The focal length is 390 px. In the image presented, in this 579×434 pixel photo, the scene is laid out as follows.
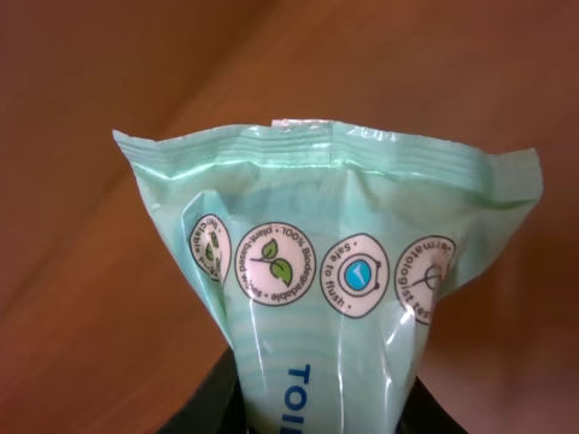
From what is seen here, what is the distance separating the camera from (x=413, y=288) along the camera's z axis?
2.55 inches

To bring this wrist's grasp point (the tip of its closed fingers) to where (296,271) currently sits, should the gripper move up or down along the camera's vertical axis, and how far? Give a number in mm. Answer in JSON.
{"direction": "up", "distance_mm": 25}

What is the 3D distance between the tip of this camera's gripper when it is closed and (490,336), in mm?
127

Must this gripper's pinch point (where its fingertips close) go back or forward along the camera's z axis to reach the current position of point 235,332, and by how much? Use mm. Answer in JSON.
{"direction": "back", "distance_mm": 25}

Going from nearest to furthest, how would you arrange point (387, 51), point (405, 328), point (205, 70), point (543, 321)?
1. point (405, 328)
2. point (543, 321)
3. point (387, 51)
4. point (205, 70)

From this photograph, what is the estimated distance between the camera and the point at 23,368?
0.328 meters

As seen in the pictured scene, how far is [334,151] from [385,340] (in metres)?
0.039

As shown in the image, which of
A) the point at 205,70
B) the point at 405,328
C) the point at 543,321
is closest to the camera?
the point at 405,328

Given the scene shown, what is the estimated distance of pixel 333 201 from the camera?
0.237 ft

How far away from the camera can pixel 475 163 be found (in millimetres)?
77

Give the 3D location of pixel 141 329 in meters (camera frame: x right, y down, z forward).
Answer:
(-0.102, 0.078, 0.276)

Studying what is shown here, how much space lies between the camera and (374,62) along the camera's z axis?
216mm

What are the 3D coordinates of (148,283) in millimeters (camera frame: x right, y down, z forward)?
(-97, 46, 276)

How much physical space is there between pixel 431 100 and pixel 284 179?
15.5 centimetres

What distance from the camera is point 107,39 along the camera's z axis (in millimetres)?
237

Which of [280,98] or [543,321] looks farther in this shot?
[280,98]

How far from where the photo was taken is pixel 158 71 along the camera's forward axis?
26.2cm

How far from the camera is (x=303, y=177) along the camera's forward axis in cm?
7.7

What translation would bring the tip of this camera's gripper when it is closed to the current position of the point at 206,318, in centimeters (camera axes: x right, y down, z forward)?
(-5.8, 3.1, 15.8)

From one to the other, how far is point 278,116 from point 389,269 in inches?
7.47

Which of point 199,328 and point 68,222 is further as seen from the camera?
point 68,222

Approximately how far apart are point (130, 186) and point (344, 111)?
6.49 inches

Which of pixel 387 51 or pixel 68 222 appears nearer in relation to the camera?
pixel 387 51

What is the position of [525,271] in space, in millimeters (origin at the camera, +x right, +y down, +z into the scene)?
(111, 26, 176)

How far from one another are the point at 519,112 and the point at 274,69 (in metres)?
0.142

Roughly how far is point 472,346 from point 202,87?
22.6 cm

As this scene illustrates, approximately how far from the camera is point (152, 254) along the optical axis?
27.6 cm
